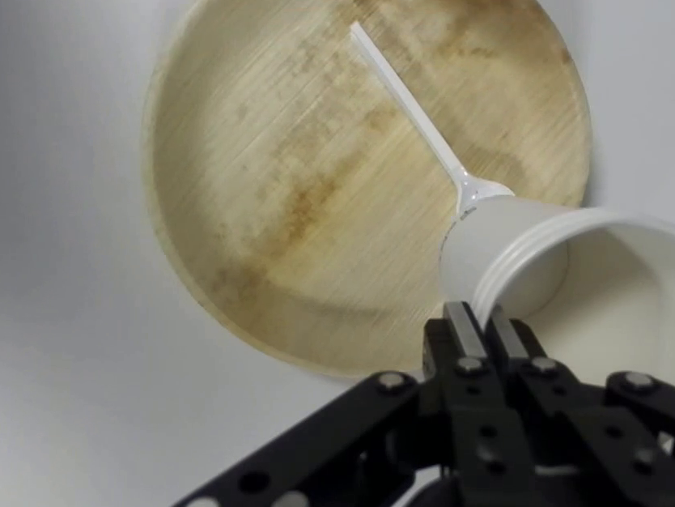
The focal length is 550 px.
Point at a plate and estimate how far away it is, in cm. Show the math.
Pixel: (292, 185)
Endpoints: (145, 180), (587, 180)
Span in the image = 587 − 145 = 442 px
Physical span ≈ 25.0 cm
Depth = focal length × physical span / span in the image = 550 × 25.0 / 442 = 31.1 cm
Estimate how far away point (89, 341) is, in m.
0.392
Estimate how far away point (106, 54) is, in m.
0.333
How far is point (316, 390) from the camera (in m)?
0.411
